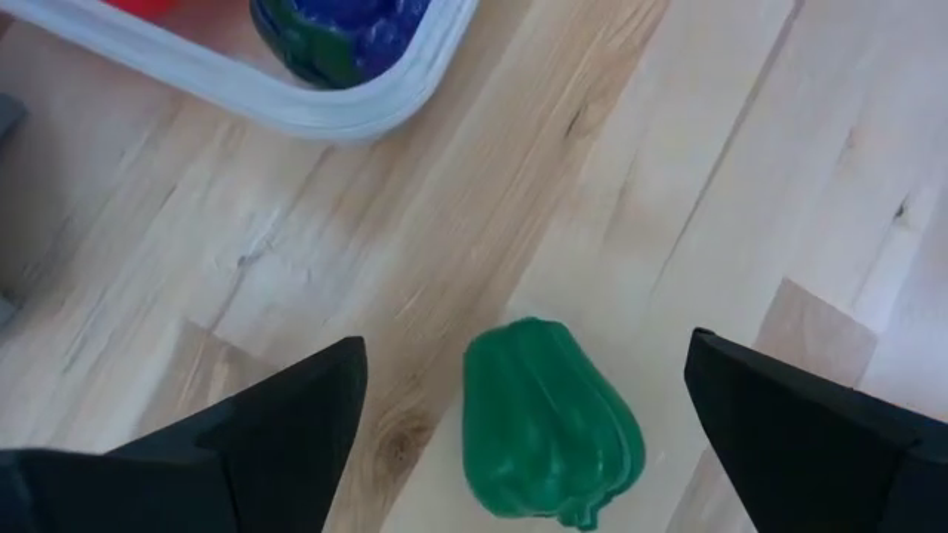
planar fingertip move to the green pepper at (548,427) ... 0 in to the right, then 1 in down
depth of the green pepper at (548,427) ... 5 in
